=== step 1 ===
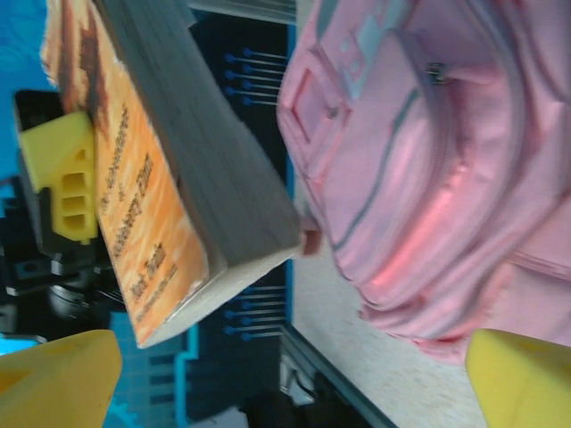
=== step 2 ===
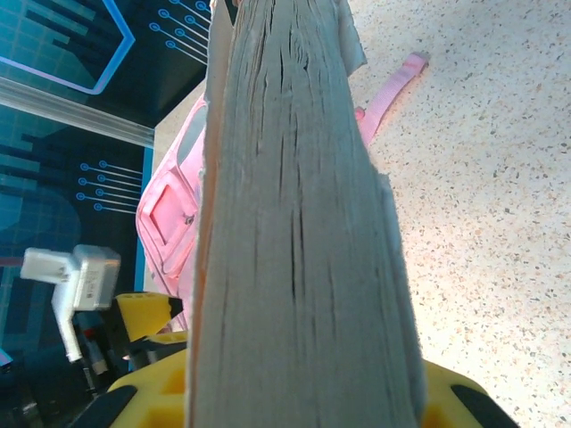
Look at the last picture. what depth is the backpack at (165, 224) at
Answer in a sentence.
Measured from the camera, the backpack at (165, 224) is 21.8 in away.
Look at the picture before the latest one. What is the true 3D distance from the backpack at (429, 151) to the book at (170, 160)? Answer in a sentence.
The distance separating the backpack at (429, 151) and the book at (170, 160) is roughly 6.9 in.
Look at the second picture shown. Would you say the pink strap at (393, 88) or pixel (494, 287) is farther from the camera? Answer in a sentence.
Ranking the pink strap at (393, 88) and pixel (494, 287) by depth, the farther comes out as the pink strap at (393, 88).
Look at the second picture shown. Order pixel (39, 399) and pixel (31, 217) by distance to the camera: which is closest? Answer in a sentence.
Weighing pixel (39, 399) against pixel (31, 217) for camera distance, the nearer is pixel (39, 399).
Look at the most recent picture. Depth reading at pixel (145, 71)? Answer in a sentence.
Measured from the camera, pixel (145, 71) is 28.3 in away.
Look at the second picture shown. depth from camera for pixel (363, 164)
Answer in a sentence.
Pixel (363, 164) sits 3.0 in from the camera.
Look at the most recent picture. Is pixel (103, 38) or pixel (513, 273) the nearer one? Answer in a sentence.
Between pixel (103, 38) and pixel (513, 273), the lens is nearest to pixel (513, 273).
